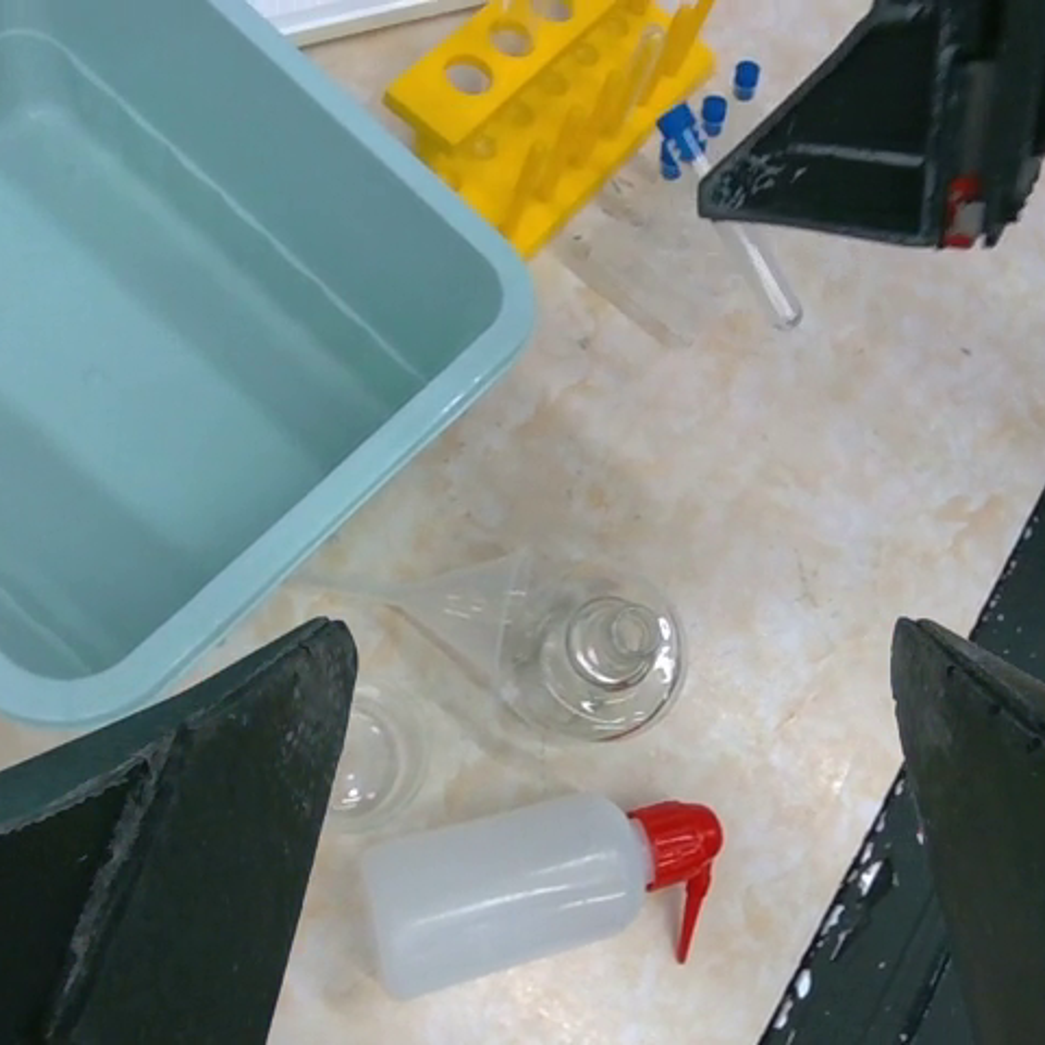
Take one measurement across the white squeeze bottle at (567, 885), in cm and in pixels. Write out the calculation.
Real size ≈ 14.1 cm
Opposite edges: (371, 911), (710, 867)
Apparent size = √((710 − 371)² + (911 − 867)²) = 342 px
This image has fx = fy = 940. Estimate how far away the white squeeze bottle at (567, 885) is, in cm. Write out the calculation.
Distance = focal length × real size / apparent size = 940 × 14.1 / 342 = 38.8 cm
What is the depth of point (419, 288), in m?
0.377
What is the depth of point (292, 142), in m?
0.359
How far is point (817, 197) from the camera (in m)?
0.295
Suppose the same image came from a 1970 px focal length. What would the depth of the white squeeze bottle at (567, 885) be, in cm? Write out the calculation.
Distance = focal length × real size / apparent size = 1970 × 14.1 / 342 = 81.2 cm
